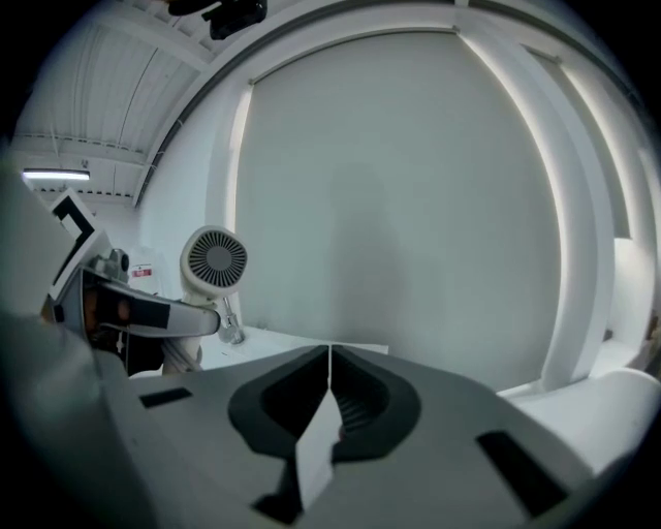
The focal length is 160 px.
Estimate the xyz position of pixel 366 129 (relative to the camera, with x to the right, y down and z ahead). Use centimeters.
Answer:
(12.9, -51.1, 46.9)

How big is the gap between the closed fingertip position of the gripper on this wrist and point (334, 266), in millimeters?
440

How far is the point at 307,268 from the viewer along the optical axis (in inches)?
22.83

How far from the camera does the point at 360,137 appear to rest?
47.8 centimetres

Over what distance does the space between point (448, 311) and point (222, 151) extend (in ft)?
4.120

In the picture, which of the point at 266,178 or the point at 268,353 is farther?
the point at 266,178

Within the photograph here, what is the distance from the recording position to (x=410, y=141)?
0.422 m

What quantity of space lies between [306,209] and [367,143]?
0.336 meters

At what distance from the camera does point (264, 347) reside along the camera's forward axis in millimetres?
452

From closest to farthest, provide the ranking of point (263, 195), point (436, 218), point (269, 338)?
1. point (436, 218)
2. point (269, 338)
3. point (263, 195)

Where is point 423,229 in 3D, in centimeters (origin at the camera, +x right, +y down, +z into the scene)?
(28.7, -11.1, 43.8)

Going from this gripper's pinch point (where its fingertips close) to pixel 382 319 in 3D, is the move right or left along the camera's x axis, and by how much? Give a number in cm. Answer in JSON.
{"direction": "right", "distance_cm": 17.9}

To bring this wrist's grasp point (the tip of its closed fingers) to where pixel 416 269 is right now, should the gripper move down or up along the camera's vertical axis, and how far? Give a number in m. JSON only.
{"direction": "up", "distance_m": 0.042}

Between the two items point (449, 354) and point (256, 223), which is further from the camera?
point (256, 223)

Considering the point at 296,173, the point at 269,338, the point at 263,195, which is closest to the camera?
the point at 269,338

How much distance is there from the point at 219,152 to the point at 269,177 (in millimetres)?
377

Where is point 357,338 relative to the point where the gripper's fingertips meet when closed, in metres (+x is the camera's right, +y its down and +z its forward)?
(0.101, 0.211, 0.424)

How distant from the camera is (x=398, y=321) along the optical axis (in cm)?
48.0

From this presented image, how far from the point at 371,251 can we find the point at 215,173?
0.844 m

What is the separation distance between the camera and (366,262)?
50.5 centimetres

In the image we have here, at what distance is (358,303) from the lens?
1.707 feet

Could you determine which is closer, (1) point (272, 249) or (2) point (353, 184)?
(2) point (353, 184)

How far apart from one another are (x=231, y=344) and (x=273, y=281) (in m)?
0.295

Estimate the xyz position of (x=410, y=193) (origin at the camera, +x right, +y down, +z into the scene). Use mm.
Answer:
(252, -230, 443)

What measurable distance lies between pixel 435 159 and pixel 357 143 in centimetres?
27.9

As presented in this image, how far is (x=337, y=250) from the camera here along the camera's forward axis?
536mm

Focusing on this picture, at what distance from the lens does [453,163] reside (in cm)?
38.3
